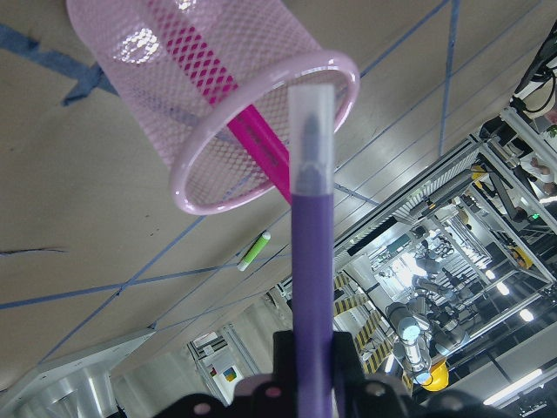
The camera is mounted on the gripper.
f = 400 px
the purple pen at (312,279) / pixel (55,134) distance = 18 centimeters
depth diff pixel (113,344) - the purple pen at (312,279) = 54 centimeters
pixel (231,228) z-depth = 57 centimeters
pixel (55,134) depth = 23 centimeters
depth at pixel (236,155) = 21 centimeters
sensor-to-pixel (64,156) distance = 24 centimeters
pixel (20,341) depth = 44 centimeters
